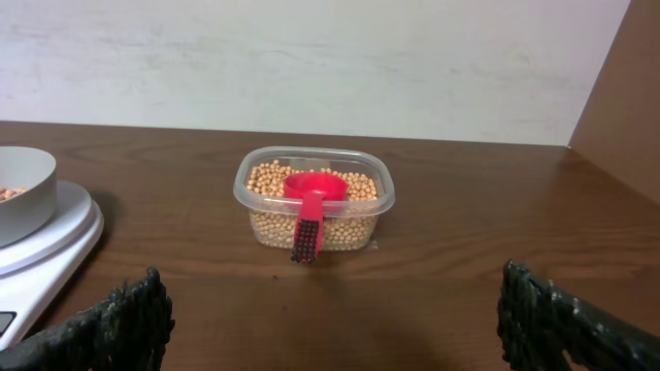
### teleop check: sideways distance from claw to the bowl @ x=28, y=164? Measure in inches.
Best guess: 11.4 inches to the left.

### what is distance of the bowl @ x=28, y=164 to the camera
Measure in inches.
About 12.6 inches.

